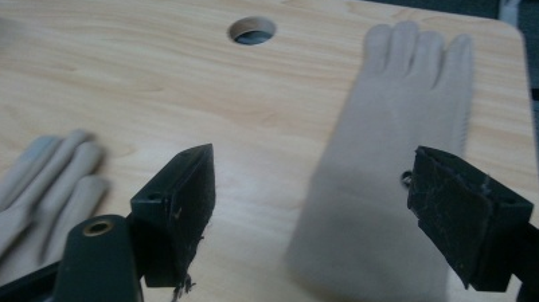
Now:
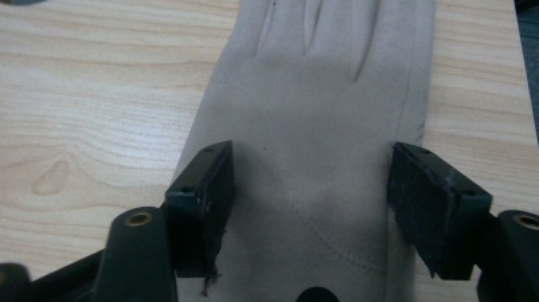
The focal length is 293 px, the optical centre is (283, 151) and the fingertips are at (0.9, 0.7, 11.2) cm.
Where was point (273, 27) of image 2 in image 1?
[389, 63]
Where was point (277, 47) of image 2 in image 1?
[390, 72]
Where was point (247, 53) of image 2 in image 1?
[374, 73]
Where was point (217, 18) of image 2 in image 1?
[350, 59]
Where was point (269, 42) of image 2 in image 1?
[386, 69]
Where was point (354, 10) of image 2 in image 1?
[430, 60]
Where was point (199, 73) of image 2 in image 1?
[342, 83]
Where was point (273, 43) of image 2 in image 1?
[388, 70]
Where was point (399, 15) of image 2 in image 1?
[454, 63]
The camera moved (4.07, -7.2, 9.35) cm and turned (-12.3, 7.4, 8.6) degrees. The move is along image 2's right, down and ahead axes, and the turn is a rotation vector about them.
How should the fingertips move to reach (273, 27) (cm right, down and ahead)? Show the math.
In image 1: (389, 63)
Lens distortion: small
With the camera's turn undone = (389, 63) rotated by (12.3, -7.4, -8.6) degrees = (336, -20)
Shift in x = 336 − 273 = 63 px
Pixels from centre = 336 − 283 = 53 px
Depth = (focal length × move right − pixels from centre × move ahead) ÷ shift = (293 × 4.07 − 53 × 9.35) ÷ 63 = (1192.51 − 495.55) ÷ 63 = 696.96 ÷ 63 = 11.1 cm
Right of the camera = (x − centre x) × depth ÷ focal length = (273 − 283) × 11.1 ÷ 293 = -0.4 cm
Down from the camera = (y − centre y) × depth ÷ focal length = (27 − 151) × 11.1 ÷ 293 = -4.7 cm
Offset = (right, down, depth) − fingertips = (-0.4, -4.7, 11.1) − (0.9, 0.7, 11.2) = (-1.3, -5.4, -0.1) cm
Between the fingers? no
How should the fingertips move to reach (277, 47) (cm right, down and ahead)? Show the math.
In image 1: (390, 72)
Lens distortion: small
With the camera's turn undone = (390, 72) rotated by (12.3, -7.4, -8.6) degrees = (338, -10)
Shift in x = 338 − 277 = 61 px
Pixels from centre = 338 − 283 = 55 px
Depth = (focal length × move right − pixels from centre × move ahead) ÷ shift = (293 × 4.07 − 55 × 9.35) ÷ 61 = (1192.51 − 514.25) ÷ 61 = 678.26 ÷ 61 = 11.1 cm
Right of the camera = (x − centre x) × depth ÷ focal length = (277 − 283) × 11.1 ÷ 293 = -0.2 cm
Down from the camera = (y − centre y) × depth ÷ focal length = (47 − 151) × 11.1 ÷ 293 = -3.9 cm
Offset = (right, down, depth) − fingertips = (-0.2, -3.9, 11.1) − (0.9, 0.7, 11.2) = (-1.1, -4.6, -0.1) cm
Between the fingers? no
